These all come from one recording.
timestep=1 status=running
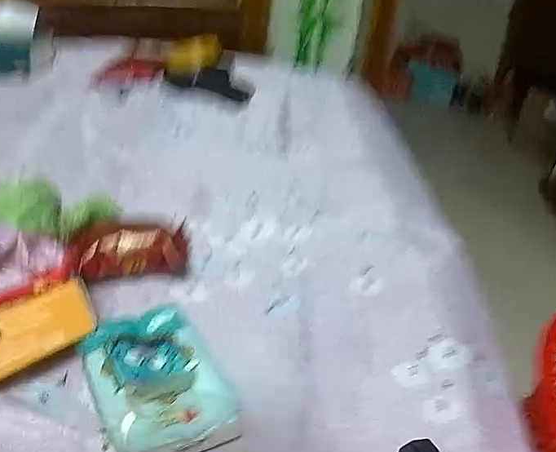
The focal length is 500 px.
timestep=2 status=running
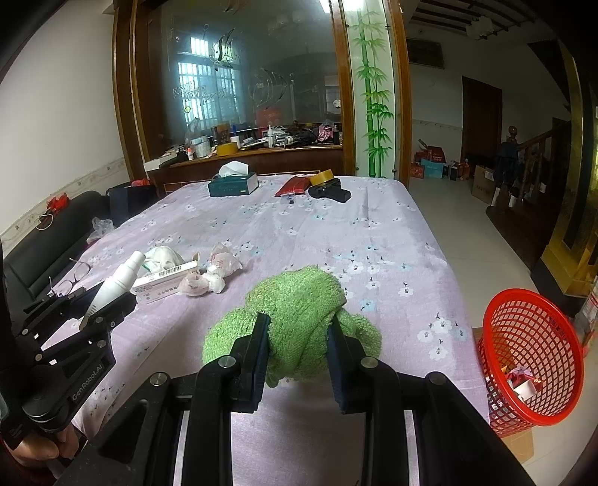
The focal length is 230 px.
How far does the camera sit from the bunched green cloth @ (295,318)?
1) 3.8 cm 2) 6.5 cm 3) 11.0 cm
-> 3
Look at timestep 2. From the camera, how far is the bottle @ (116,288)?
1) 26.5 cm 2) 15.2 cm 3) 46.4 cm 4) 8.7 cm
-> 2
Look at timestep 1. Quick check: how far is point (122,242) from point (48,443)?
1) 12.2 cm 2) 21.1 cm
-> 1
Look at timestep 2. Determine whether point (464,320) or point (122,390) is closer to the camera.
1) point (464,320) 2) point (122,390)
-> 2
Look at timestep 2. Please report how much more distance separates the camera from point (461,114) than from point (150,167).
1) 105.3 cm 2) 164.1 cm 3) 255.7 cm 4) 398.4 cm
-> 2
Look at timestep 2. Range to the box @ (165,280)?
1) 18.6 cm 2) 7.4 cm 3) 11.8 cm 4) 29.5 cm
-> 4
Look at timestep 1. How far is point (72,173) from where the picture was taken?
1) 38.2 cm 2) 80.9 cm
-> 1
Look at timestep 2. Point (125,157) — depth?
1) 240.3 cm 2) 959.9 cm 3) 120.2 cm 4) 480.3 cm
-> 3
